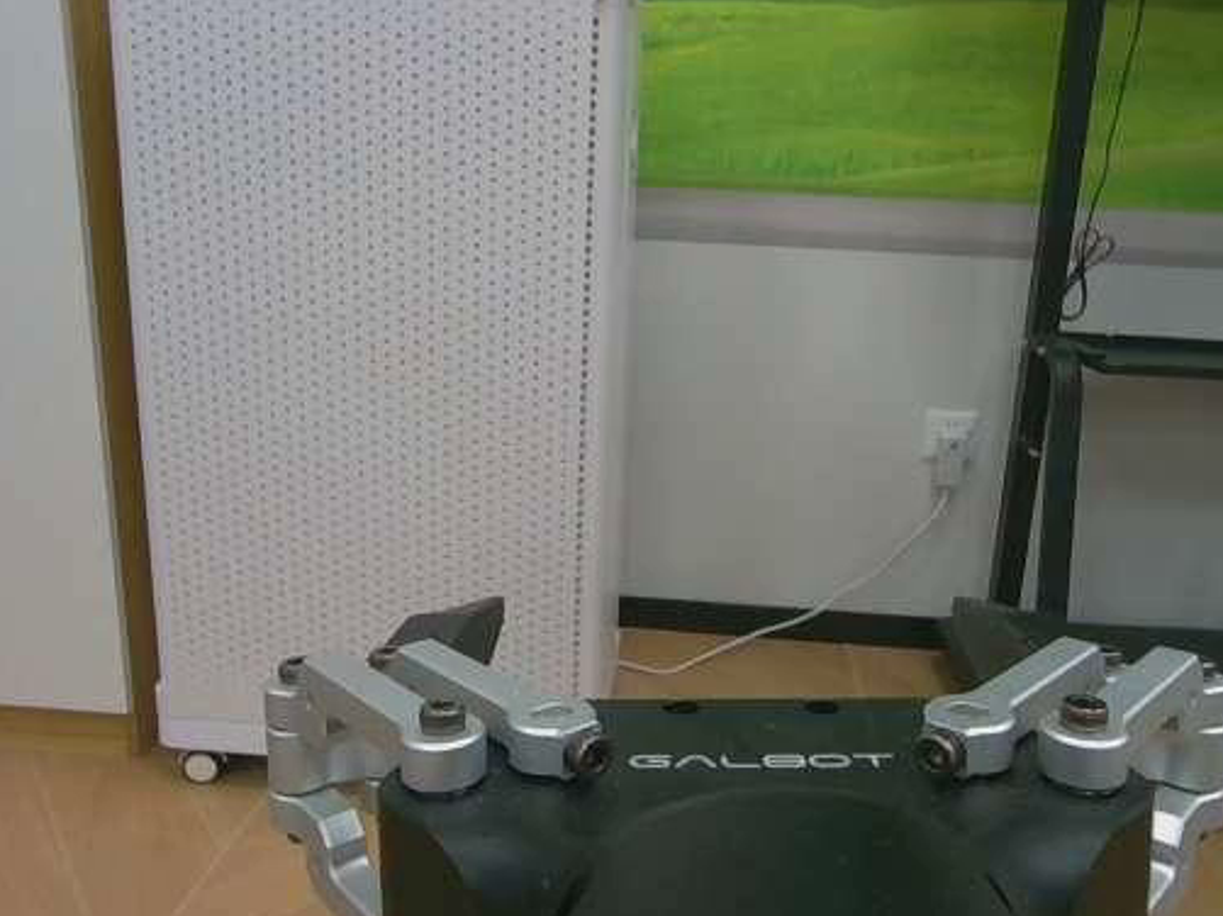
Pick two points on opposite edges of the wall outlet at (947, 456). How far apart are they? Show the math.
Actual size ≈ 13.0 cm
Edges: (944, 487), (952, 409)
Apparent size = √((952 − 944)² + (487 − 409)²) = 78 px
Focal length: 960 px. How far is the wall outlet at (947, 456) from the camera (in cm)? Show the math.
Distance from the camera = focal length × actual size ÷ apparent size = 960 × 13.0 ÷ 78 = 160.0 cm
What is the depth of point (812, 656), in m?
1.651
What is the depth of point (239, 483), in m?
1.131
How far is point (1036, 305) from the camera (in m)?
1.417
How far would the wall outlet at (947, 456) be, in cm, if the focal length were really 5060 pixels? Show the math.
Distance from the camera = focal length × actual size ÷ apparent size = 5060 × 13.0 ÷ 78 = 843.3 cm
